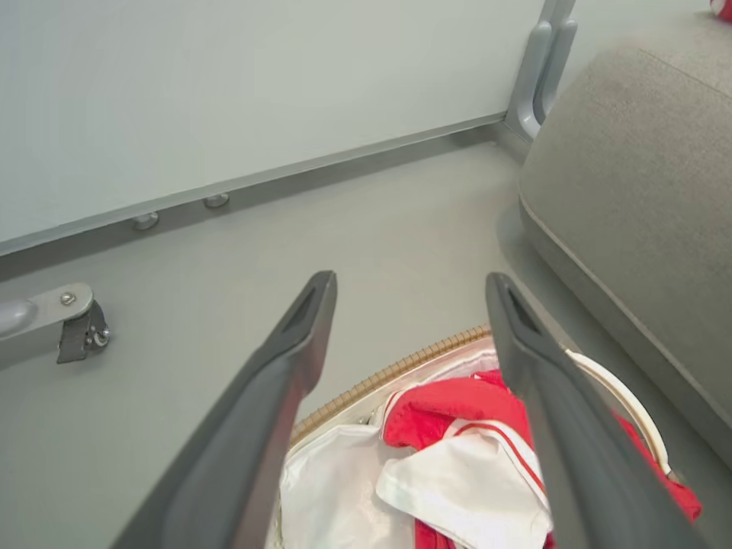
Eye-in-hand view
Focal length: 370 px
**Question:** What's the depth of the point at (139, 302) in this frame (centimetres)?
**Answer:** Roughly 55.2 cm.

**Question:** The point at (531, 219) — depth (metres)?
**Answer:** Roughly 0.487 m.

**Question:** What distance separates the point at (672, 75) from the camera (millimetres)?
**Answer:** Roughly 308 mm.

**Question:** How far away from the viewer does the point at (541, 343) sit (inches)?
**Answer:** Roughly 3.4 in.

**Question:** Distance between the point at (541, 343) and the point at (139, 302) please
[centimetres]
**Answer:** Roughly 59.3 cm.

